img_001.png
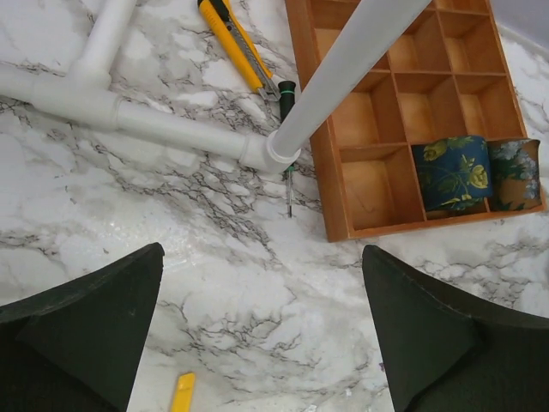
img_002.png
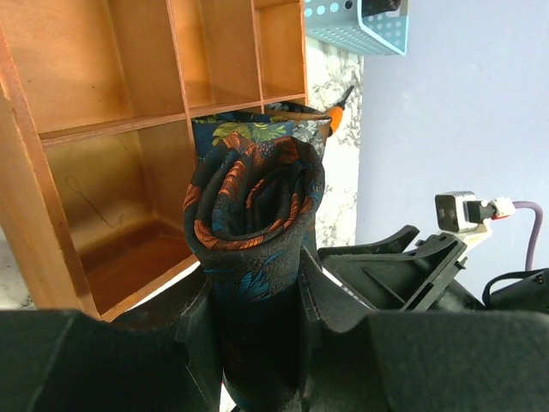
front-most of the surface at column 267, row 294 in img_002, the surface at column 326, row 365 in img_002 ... the surface at column 326, row 365 in img_002
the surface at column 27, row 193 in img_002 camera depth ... 13.9 cm
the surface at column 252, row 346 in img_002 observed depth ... 10.1 cm
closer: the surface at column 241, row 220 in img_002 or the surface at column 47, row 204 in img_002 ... the surface at column 241, row 220 in img_002
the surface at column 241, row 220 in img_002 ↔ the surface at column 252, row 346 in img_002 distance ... 3.9 cm
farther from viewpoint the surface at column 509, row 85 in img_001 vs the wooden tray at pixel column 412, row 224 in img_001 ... the surface at column 509, row 85 in img_001
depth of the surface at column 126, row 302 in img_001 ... 11.2 cm
